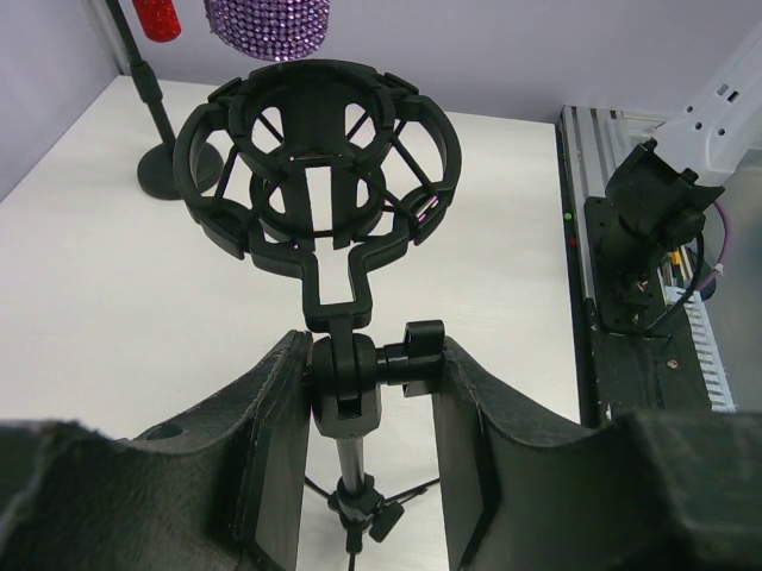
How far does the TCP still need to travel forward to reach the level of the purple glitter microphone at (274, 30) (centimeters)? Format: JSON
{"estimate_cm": 6.0}
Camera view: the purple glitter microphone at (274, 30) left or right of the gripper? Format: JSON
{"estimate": "left"}
